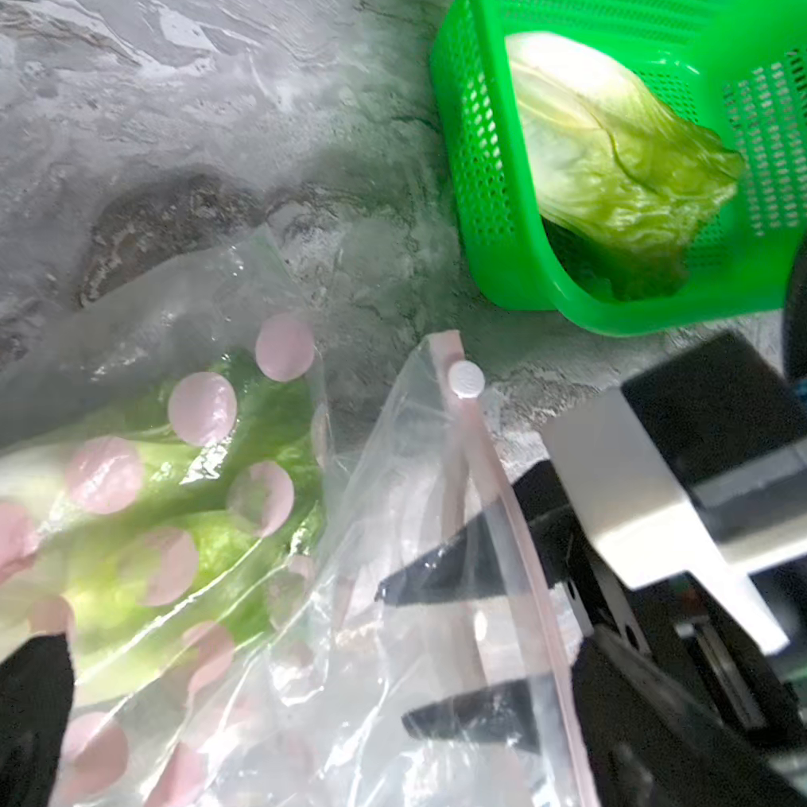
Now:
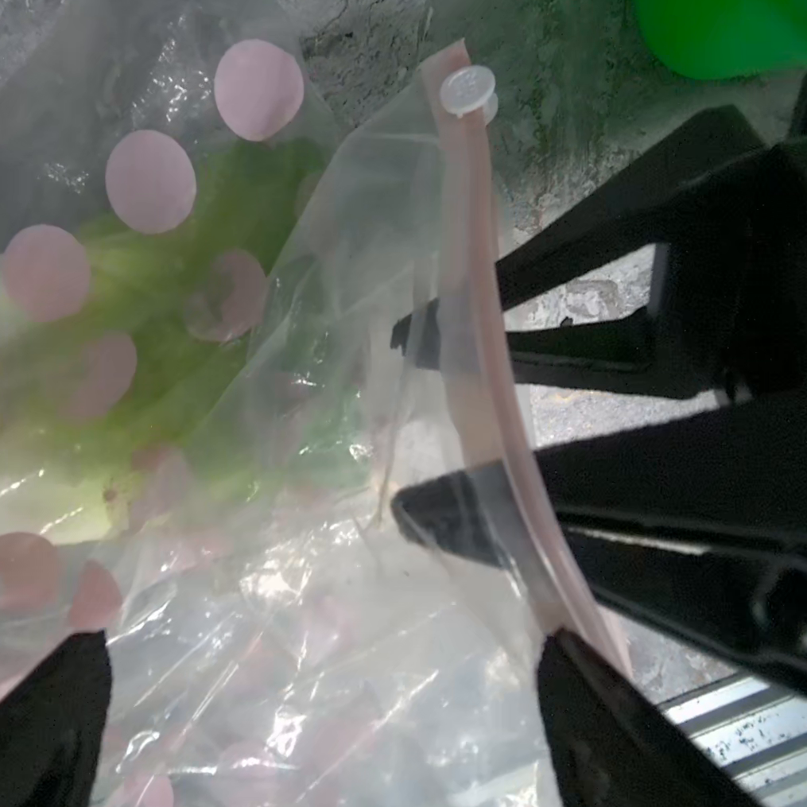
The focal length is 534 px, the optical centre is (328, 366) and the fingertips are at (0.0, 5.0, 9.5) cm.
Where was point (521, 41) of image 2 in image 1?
[400, 276]
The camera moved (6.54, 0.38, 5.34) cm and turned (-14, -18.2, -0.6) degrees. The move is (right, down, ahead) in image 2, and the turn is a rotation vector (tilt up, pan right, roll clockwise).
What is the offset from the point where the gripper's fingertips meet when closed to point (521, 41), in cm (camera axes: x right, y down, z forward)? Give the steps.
In image 1: (400, 276)
Lens distortion: small
With the camera's turn undone = (400, 276) rotated by (14, 18.2, 0.6) degrees = (604, 116)
Shift in x = 604 - 521 = 83 px
Pixels from centre = 604 - 328 = 276 px
Depth = (focal length · move right - pixels from centre · move ahead) / shift = (534 · 6.54 - 276 · 5.34) / 83 = (3492.36 - 1473.84) / 83 = 2018.52 / 83 = 24.3 cm
Right of the camera ≈ 8.8 cm
Down from the camera ≈ -13.8 cm
From the fingertips = (right, down, depth) - fingertips = (8.8, -13.8, 24.3) - (0.0, 5.0, 9.5) = (8.8, -18.8, 14.8) cm
Would the fingertips close on that exact spot? no
